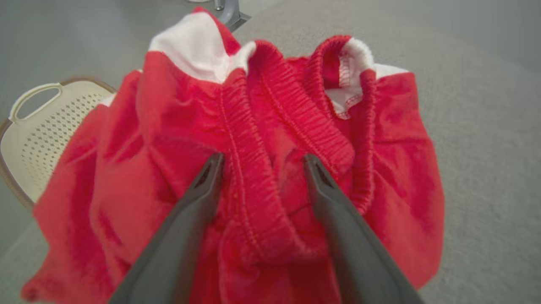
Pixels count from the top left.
Could you figure out which of point x=461, y=247 and point x=497, y=100 is farther away?
[A] point x=461, y=247
[B] point x=497, y=100
Answer: [B]
Depth to point x=487, y=223, please.
[A] 3 inches
[B] 5 inches
[C] 9 inches
[D] 1 inch
Answer: [B]
Depth estimate for point x=475, y=248, please.
[A] 3 inches
[B] 5 inches
[C] 2 inches
Answer: [B]
Seen from the camera, which is farther off, point x=471, y=137 or point x=453, y=210?
[A] point x=453, y=210
[B] point x=471, y=137
Answer: [B]
Please verify whether the lens is less than 10 inches from point x=407, y=93.
[A] Yes
[B] No
Answer: [A]
